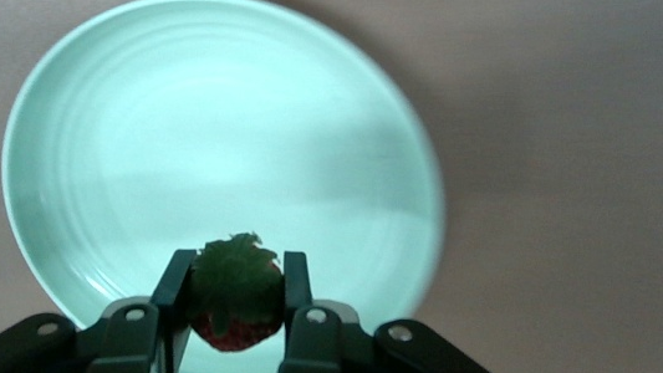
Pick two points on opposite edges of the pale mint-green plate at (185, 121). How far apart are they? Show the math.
Actual size ~ 19.0 cm
Opposite edges: (3, 157), (435, 164)
Size in the image = sqrt((435 - 3)**2 + (164 - 157)**2) = 432 px
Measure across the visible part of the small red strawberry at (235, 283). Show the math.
Actual size ~ 3.3 cm
Opposite edges: (235, 235), (235, 351)
Size in the image = 351 - 235 = 116 px
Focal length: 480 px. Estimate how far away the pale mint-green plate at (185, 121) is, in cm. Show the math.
Distance from the camera = focal length * actual size / size in the image = 480 * 19.0 / 432 = 21.1 cm
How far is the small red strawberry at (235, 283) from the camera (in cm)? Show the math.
Distance from the camera = focal length * actual size / size in the image = 480 * 3.3 / 116 = 13.7 cm
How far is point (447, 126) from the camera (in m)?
0.214
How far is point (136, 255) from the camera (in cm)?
25.4
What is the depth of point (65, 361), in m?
0.106
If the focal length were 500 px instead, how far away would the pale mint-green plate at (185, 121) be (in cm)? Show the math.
Distance from the camera = focal length * actual size / size in the image = 500 * 19.0 / 432 = 22.0 cm
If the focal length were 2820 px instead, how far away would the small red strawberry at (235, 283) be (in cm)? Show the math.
Distance from the camera = focal length * actual size / size in the image = 2820 * 3.3 / 116 = 80.2 cm
